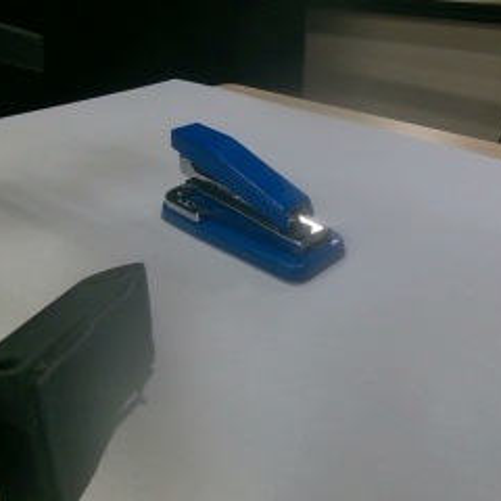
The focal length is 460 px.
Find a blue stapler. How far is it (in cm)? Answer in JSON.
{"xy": [234, 205], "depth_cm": 28.5}
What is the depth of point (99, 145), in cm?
44.4
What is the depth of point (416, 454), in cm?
16.9
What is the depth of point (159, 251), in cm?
28.4
